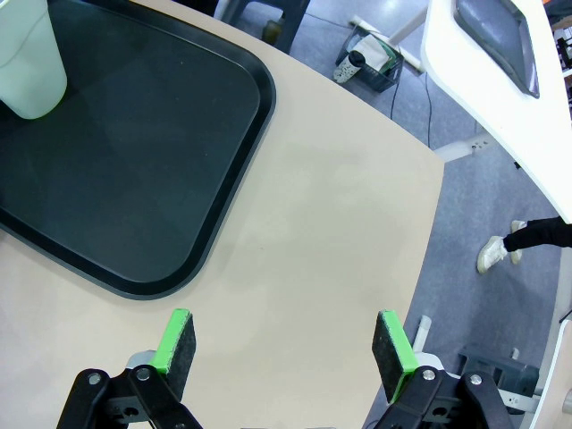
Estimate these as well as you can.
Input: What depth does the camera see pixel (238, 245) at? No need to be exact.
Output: 30 cm
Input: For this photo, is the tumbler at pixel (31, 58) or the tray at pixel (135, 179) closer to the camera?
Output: the tumbler
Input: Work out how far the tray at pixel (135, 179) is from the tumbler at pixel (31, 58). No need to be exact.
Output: 14 cm
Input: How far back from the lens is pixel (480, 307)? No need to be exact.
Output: 156 cm
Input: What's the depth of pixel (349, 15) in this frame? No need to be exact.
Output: 148 cm
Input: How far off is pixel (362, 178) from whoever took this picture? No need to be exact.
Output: 35 cm
